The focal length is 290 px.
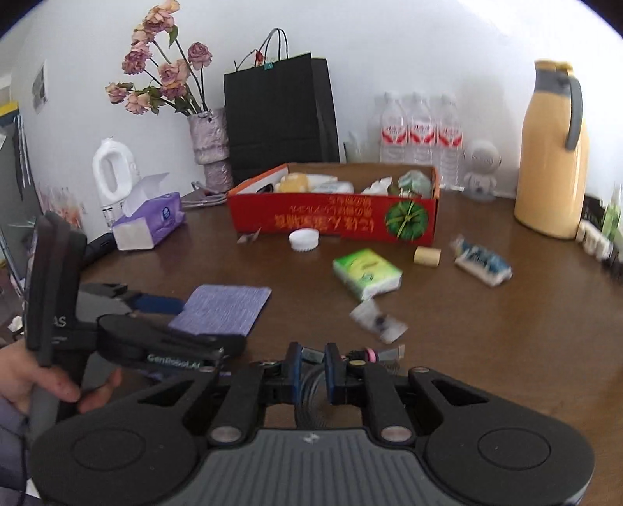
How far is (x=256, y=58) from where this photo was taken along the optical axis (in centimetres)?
54.0

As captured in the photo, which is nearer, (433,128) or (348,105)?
(433,128)

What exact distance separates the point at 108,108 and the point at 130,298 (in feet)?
3.932

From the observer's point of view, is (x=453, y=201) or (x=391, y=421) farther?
(x=453, y=201)

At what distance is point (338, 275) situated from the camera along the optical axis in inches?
13.08

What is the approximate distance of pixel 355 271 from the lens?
30.6 cm

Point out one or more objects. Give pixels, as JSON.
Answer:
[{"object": "coiled braided cable", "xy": [309, 397]}]

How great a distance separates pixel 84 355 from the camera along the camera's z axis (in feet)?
0.466

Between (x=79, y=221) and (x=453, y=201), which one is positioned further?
(x=79, y=221)

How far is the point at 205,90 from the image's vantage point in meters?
0.686

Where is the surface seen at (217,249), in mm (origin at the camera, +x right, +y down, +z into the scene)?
(-150, -48, 435)

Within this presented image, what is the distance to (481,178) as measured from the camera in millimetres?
523

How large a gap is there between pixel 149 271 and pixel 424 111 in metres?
0.616

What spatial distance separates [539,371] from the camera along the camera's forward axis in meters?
0.182

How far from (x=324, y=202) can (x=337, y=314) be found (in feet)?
0.592

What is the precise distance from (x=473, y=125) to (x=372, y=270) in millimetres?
494

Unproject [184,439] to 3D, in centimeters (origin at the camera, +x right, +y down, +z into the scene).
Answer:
(-2.7, 3.4, 5.1)

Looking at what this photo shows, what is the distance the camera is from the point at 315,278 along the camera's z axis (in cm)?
33.8
